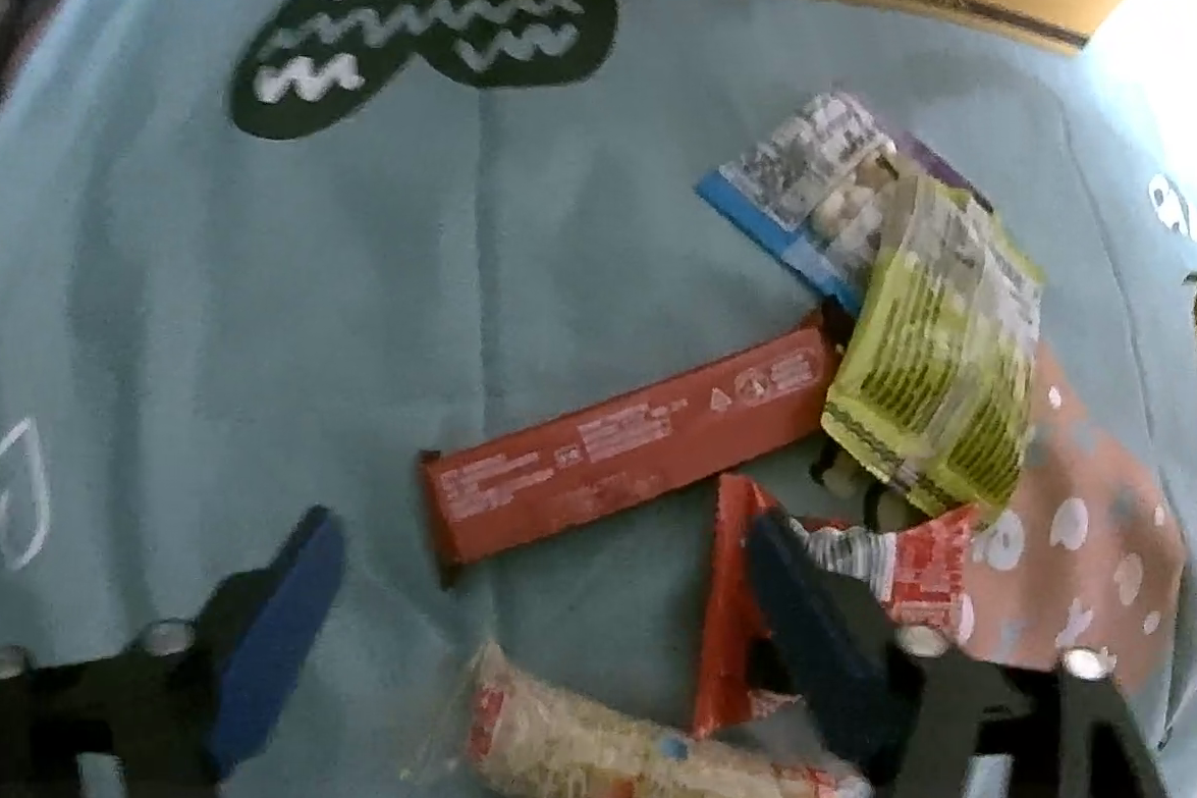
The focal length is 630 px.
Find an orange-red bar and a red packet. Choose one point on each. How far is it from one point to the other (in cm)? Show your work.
Orange-red bar: at (626, 448), depth ≈ 14.7 cm
Red packet: at (740, 645), depth ≈ 13.1 cm
Offset across the image ≈ 5.3 cm
Depth offset = 14.7 − 13.1 = 1.6 cm
Total distance = √(offset across the image² + depth offset²) = √(5.3² + 1.6²) = 5.5 cm
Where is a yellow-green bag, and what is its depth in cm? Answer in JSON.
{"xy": [941, 362], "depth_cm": 13.8}
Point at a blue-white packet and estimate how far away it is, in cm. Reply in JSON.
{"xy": [819, 189], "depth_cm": 17.0}
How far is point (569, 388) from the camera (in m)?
0.166
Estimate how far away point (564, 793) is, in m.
0.114
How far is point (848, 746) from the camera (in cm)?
6.5
